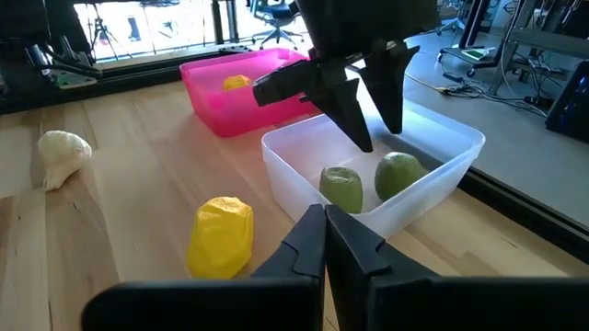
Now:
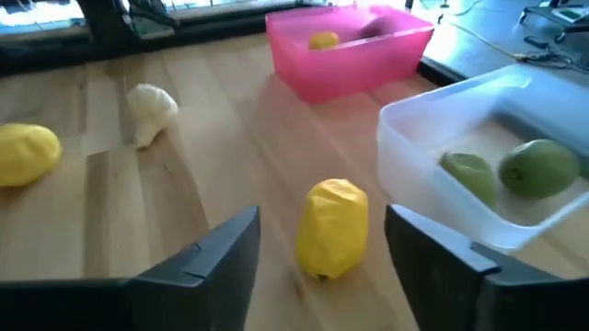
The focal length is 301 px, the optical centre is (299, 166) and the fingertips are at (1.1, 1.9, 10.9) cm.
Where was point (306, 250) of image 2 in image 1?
[191, 258]
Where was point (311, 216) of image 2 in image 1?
[197, 228]
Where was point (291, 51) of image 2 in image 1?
[202, 94]
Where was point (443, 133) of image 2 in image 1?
[330, 154]
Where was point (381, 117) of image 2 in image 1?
[263, 142]
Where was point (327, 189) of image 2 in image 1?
[212, 205]
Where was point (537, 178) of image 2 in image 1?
[394, 181]
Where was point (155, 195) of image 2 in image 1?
[61, 232]
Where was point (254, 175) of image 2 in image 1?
[163, 204]
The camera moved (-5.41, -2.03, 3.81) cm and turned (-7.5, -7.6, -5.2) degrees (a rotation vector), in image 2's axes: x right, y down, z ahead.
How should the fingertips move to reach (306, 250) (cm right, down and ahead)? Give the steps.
Same point in image 1: (191, 258)
Lens distortion: small
With the camera's turn undone = (191, 258) rotated by (7.5, 7.6, 5.2) degrees = (231, 206)
Shift in x = 231 - 306 = -75 px
Pixels from centre = 231 - 299 = -68 px
Depth = (focal length * move right - pixels from centre * move ahead) / shift = (301 * (-5.41) - (-68) * 3.81) / (-75) = (-1628.41 - (-259.08)) / (-75) = -1369.33 / (-75) = 18.3 cm
Right of the camera = (x - centre x) * depth / focal length = (306 - 299) * 18.3 / 301 = 0.4 cm
Down from the camera = (y - centre y) * depth / focal length = (250 - 166) * 18.3 / 301 = 5.1 cm
Offset = (right, down, depth) - fingertips = (0.4, 5.1, 18.3) - (1.1, 1.9, 10.9) = (-0.7, 3.2, 7.4) cm
Between the fingers? no
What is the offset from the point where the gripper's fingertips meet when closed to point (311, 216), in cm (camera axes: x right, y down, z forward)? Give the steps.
Same point in image 1: (197, 228)
Lens distortion: small
With the camera's turn undone = (197, 228) rotated by (7.5, 7.6, 5.2) degrees = (238, 179)
Shift in x = 238 - 311 = -73 px
Pixels from centre = 238 - 299 = -61 px
Depth = (focal length * move right - pixels from centre * move ahead) / shift = (301 * (-5.41) - (-61) * 3.81) / (-73) = (-1628.41 - (-232.41)) / (-73) = -1396 / (-73) = 19.1 cm
Right of the camera = (x - centre x) * depth / focal length = (311 - 299) * 19.1 / 301 = 0.8 cm
Down from the camera = (y - centre y) * depth / focal length = (216 - 166) * 19.1 / 301 = 3.2 cm
Offset = (right, down, depth) - fingertips = (0.8, 3.2, 19.1) - (1.1, 1.9, 10.9) = (-0.3, 1.3, 8.2) cm
Between the fingers? no
